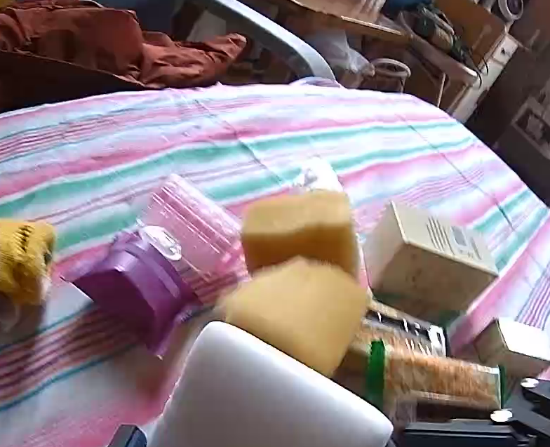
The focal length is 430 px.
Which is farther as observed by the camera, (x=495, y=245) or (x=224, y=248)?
(x=495, y=245)

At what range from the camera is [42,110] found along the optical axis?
0.326 meters

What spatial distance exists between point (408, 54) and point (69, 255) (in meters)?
1.814

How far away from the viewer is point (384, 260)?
30.2cm

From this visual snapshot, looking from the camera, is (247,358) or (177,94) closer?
(247,358)

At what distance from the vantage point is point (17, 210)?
0.240m

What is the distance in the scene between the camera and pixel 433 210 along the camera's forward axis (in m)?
0.443

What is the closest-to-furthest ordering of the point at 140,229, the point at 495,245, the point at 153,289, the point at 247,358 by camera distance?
the point at 247,358
the point at 153,289
the point at 140,229
the point at 495,245

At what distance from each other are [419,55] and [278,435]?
186.4 centimetres

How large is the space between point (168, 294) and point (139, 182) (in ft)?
0.388

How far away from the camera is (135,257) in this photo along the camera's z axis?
211 millimetres

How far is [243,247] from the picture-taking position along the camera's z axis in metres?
0.237

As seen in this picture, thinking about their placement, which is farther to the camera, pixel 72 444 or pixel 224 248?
pixel 224 248

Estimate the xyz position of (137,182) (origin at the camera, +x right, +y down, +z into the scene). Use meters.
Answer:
(-0.097, -0.032, 0.298)

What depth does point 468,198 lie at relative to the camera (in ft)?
1.684

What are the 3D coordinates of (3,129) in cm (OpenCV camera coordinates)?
(-21.2, -8.7, 29.2)

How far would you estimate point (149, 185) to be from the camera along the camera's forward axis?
30.1cm

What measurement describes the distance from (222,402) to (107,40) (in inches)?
18.62

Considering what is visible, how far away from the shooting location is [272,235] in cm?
23.0

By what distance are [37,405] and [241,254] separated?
14.4cm

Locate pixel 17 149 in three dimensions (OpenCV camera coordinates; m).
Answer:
(-0.190, -0.065, 0.281)

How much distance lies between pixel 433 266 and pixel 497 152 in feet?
8.599

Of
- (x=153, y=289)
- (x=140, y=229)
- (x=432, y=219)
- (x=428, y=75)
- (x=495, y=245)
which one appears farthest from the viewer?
(x=428, y=75)
